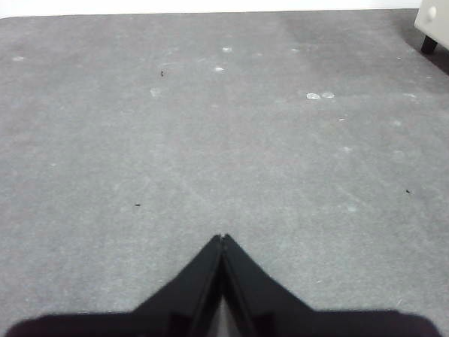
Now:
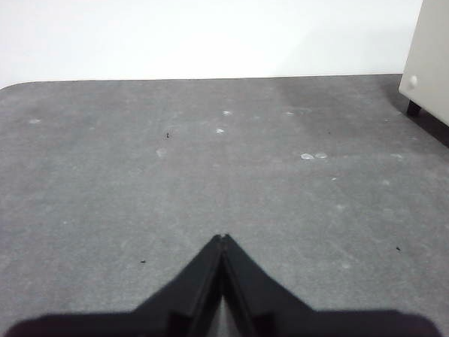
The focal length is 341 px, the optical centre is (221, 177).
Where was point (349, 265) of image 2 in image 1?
[355, 209]
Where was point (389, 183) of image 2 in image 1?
[401, 124]
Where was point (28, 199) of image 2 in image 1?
[13, 140]
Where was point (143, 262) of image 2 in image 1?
[137, 205]
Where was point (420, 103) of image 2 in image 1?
[436, 38]
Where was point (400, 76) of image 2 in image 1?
[416, 10]
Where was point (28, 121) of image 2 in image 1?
[11, 59]
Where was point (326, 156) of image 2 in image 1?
[333, 95]
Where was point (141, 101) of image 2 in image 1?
[133, 36]
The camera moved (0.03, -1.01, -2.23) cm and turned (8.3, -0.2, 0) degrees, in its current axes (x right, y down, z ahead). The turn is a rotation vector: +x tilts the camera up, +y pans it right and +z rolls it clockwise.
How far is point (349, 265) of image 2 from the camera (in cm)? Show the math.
Same point in image 1: (355, 209)
Lens distortion: small
Without the rotation = (355, 209) rotated by (-8.3, 0.2, 0) degrees = (360, 260)
Shift in x = 360 - 349 = 11 px
Pixels from centre = 360 - 221 = 139 px
Depth = (focal length × move right - pixels from centre × move ahead) / shift = (341 × 0.03 - 139 × (-2.23)) / 11 = (10.23 - (-309.97)) / 11 = 320.2 / 11 = 29.1 cm
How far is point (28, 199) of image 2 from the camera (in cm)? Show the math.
Same point in image 1: (13, 140)
Lens distortion: small
Without the rotation = (13, 140) rotated by (-8.3, 0.2, 0) degrees = (16, 190)
Shift in x = 16 - 28 = -12 px
Pixels from centre = 16 - 221 = -205 px
Depth = (focal length × move right - pixels from centre × move ahead) / shift = (341 × 0.03 - (-205) × (-2.23)) / (-12) = (10.23 - 457.15) / (-12) = -446.92 / (-12) = 37.2 cm
